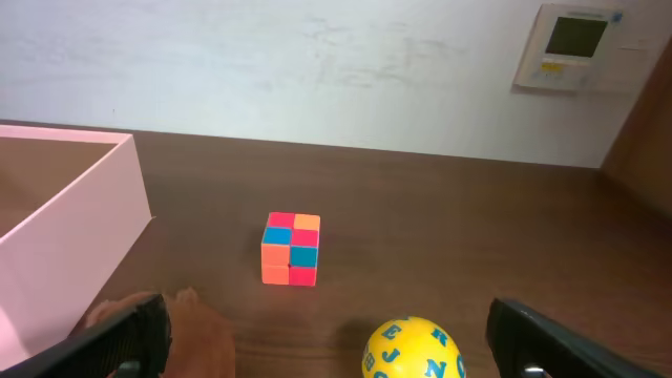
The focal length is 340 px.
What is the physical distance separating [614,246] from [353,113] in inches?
16.63

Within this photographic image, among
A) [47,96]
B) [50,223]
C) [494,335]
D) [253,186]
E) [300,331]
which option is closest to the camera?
[494,335]

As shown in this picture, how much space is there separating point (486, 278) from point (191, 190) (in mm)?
375

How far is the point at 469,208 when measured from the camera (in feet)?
1.59

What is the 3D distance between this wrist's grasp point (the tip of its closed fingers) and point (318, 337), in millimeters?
207

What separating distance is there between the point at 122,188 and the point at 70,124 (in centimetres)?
40.5

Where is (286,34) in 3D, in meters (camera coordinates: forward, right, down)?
(0.533, -0.074, -0.241)

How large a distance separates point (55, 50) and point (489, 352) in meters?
0.73

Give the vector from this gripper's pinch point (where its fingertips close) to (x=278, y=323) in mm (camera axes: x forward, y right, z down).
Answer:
(193, -46, 81)

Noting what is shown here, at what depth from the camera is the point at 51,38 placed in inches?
21.01

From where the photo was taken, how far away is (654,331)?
32.3cm

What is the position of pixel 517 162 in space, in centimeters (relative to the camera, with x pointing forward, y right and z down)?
(65.3, 35.5, -4.9)

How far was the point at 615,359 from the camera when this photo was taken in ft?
0.20

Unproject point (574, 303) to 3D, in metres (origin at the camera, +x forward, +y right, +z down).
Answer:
(0.343, 0.246, 0.118)

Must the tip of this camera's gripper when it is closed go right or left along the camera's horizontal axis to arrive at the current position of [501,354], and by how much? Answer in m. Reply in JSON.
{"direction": "right", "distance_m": 0.045}

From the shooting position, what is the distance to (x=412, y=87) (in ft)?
1.89

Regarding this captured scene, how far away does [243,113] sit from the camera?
599mm

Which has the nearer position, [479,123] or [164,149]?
[164,149]

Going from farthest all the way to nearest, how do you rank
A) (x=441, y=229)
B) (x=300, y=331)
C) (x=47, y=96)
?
1. (x=47, y=96)
2. (x=441, y=229)
3. (x=300, y=331)

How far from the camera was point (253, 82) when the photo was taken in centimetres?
57.1

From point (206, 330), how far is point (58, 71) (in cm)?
54.9

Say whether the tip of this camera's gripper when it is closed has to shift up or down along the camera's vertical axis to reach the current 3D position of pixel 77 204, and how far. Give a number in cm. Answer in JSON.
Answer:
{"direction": "up", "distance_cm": 2.2}

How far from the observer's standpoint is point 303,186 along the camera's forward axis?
1.617ft

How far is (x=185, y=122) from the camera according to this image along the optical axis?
1.988 feet

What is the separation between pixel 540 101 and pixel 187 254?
1.992 ft

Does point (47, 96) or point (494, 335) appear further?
point (47, 96)
